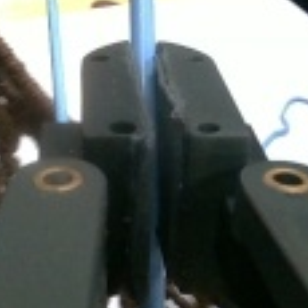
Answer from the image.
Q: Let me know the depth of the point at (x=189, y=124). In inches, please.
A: 3.5 inches
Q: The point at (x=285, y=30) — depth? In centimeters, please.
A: 69.4 centimeters
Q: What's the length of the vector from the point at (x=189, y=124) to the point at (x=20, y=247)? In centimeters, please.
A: 3.5 centimeters
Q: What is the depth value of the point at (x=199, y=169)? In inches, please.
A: 3.4 inches
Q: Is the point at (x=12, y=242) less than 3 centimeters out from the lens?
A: no
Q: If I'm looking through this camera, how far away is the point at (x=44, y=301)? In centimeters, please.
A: 5.8 centimeters
